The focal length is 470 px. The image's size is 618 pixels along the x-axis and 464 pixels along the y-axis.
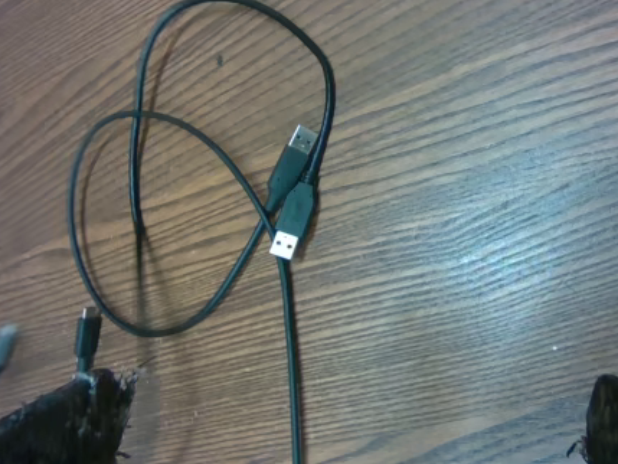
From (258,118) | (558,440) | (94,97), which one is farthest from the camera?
(94,97)

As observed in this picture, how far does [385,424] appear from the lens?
224mm

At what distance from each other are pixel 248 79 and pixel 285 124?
0.134ft

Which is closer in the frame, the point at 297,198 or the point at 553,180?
the point at 553,180

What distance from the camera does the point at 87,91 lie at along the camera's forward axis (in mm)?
347

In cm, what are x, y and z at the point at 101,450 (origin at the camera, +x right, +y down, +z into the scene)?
(-3.9, 4.1, 9.3)

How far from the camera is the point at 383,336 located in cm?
23.0

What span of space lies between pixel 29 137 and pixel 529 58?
1.144 ft

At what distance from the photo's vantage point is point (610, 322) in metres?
0.185

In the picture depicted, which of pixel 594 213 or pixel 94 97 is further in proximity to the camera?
pixel 94 97

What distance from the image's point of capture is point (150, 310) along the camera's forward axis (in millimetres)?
297

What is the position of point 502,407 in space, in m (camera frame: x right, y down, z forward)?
(0.087, 0.079, 0.201)

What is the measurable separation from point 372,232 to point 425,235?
1.10 inches

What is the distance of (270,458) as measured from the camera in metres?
0.250

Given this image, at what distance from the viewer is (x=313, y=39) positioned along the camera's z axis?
26.8 cm

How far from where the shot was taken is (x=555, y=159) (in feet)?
0.663

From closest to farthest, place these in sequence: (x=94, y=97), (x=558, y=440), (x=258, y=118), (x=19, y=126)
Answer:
(x=558, y=440), (x=258, y=118), (x=94, y=97), (x=19, y=126)

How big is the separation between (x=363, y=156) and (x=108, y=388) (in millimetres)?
179

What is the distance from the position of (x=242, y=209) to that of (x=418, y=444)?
156 mm

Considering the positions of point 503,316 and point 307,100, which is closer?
point 503,316

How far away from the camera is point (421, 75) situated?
9.29 inches

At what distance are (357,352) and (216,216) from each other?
115 millimetres

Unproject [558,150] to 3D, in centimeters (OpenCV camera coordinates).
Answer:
(11.4, -3.7, 20.2)
